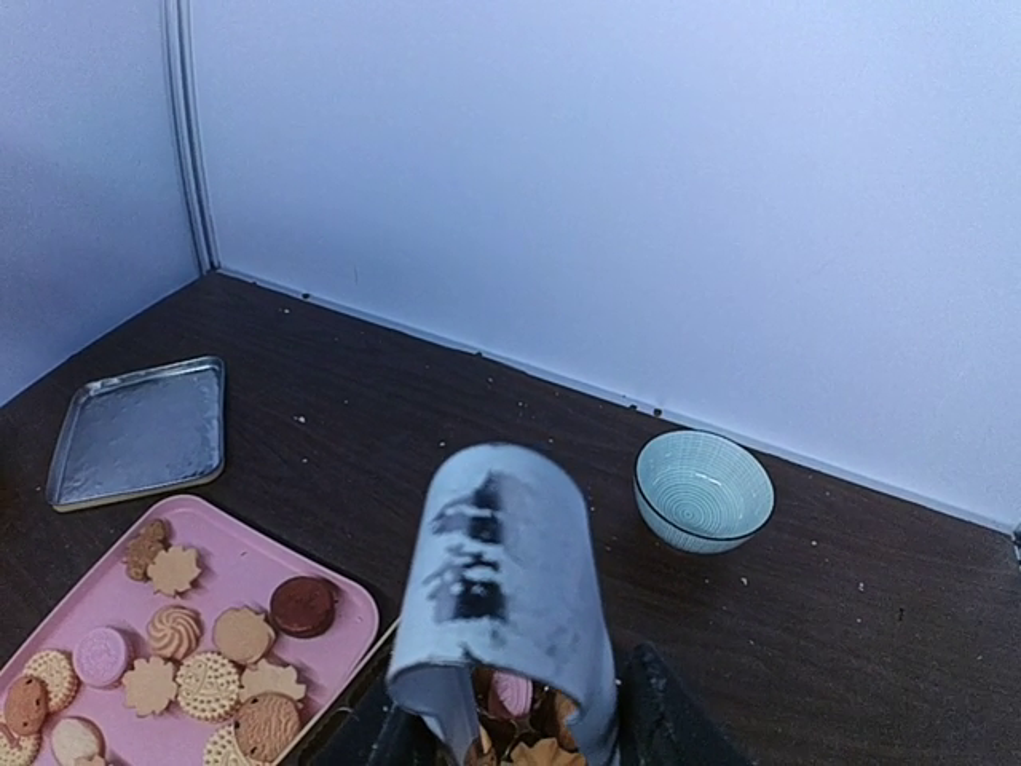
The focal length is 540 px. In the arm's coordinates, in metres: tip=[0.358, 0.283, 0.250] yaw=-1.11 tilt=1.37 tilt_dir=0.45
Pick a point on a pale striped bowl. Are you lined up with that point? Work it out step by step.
Pale striped bowl: at (702, 490)
Where the gripper would land if lowered straight down: below the image
Gap right in the image ≈ 0.158 m
Gap up in the image ≈ 0.246 m
Image right, in the arm's axes = (cos(yaw), sin(yaw)) = (cos(-1.11), sin(-1.11)) = (0.445, -0.896)
Image up, in the arm's axes = (-sin(yaw), cos(yaw)) = (0.896, 0.445)
Move = gap right × image right + gap up × image up = 0.158 × (0.445, -0.896) + 0.246 × (0.896, 0.445) = (0.291, -0.032) m
Target = tip + move = (0.358, 0.283) + (0.291, -0.032) = (0.649, 0.251) m
Length of the move = √(0.291² + (-0.032)²) = 0.293 m
Lined up (within 0.02 m)? 0.293 ≥ 0.02, so no
